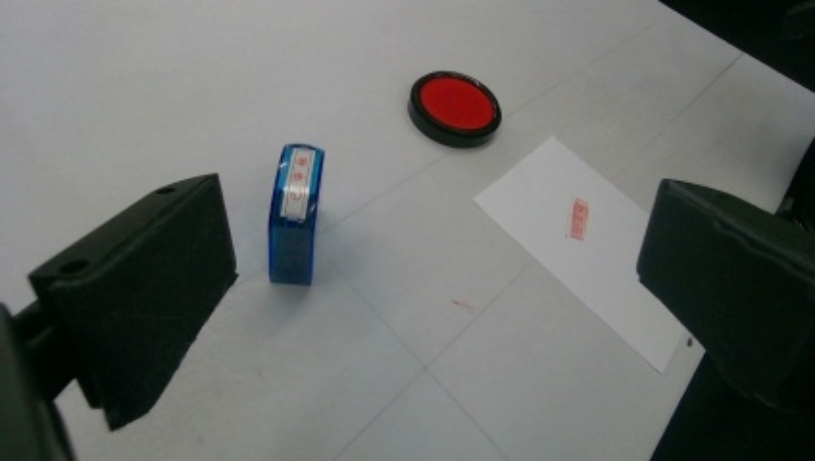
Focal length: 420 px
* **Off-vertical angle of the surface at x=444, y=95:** 89 degrees
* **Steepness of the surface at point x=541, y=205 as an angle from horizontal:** 0 degrees
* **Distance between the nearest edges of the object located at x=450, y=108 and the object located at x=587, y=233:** 25 mm
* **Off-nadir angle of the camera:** 35 degrees
